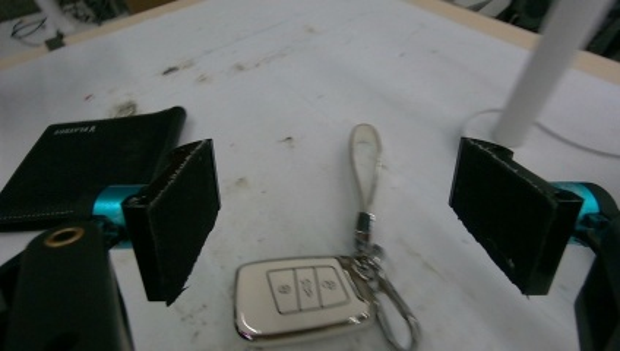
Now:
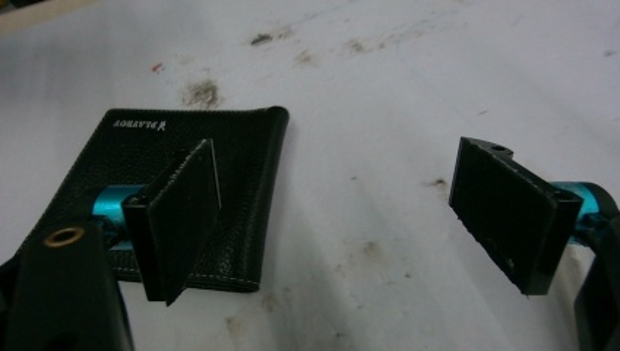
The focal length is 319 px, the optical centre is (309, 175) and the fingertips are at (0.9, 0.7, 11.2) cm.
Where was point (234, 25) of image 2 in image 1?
[149, 63]
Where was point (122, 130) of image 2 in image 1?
[60, 137]
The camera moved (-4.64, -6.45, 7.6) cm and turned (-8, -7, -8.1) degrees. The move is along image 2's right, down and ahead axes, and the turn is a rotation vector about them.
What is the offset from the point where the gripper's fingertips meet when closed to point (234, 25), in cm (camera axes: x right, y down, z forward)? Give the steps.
Match in image 1: (149, 63)
Lens distortion: small
Without the rotation = (149, 63) rotated by (8, 7, 8.1) degrees = (207, -2)
Disparity in x = 207 - 234 = -27 px
Pixels from centre = 207 - 309 = -102 px
Depth = (focal length × move right - pixels from centre × move ahead) / disparity = (319 × (-4.64) - (-102) × 7.6) / (-27) = (-1480.16 - (-775.2)) / (-27) = -704.96 / (-27) = 26.1 cm
Right of the camera = (x - centre x) × depth / focal length = (234 - 309) × 26.1 / 319 = -6.1 cm
Down from the camera = (y - centre y) × depth / focal length = (25 - 175) × 26.1 / 319 = -12.3 cm
Offset = (right, down, depth) - fingertips = (-6.1, -12.3, 26.1) - (0.9, 0.7, 11.2) = (-7.0, -13.0, 14.9) cm
Between the fingers? no
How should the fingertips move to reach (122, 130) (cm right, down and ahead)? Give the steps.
Match in image 1: (60, 137)
Lens distortion: small
Without the rotation = (60, 137) rotated by (8, 7, 8.1) degrees = (121, 65)
Disparity in y = 65 - 130 = -65 px
Pixels from centre = 65 - 175 = -110 px
Depth = (focal length × move down - pixels from centre × move ahead) / disparity = (319 × (-6.45) - (-110) × 7.6) / (-65) = (-2057.55 - (-836)) / (-65) = -1221.55 / (-65) = 18.8 cm
Right of the camera = (x - centre x) × depth / focal length = (122 - 309) × 18.8 / 319 = -11.0 cm
Down from the camera = (y - centre y) × depth / focal length = (130 - 175) × 18.8 / 319 = -2.7 cm
Offset = (right, down, depth) - fingertips = (-11.0, -2.7, 18.8) - (0.9, 0.7, 11.2) = (-11.9, -3.4, 7.6) cm
Between the fingers? no
